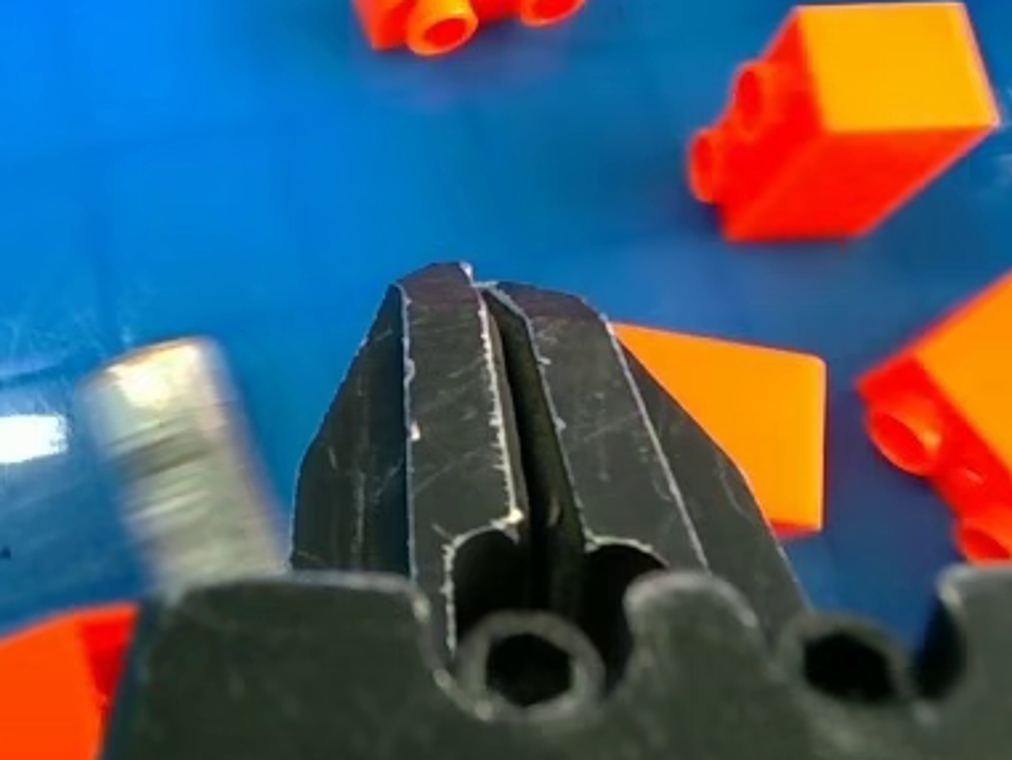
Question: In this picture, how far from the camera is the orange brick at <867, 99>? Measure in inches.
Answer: 5.1 in.

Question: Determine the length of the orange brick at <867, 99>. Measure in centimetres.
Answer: 4.3 cm.

